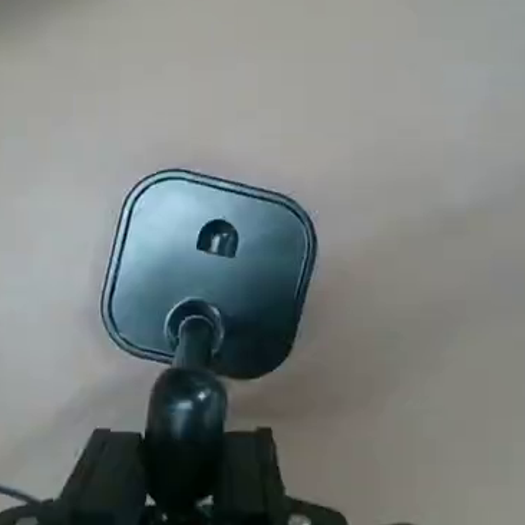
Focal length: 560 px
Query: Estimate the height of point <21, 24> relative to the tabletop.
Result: approx. 0.0in
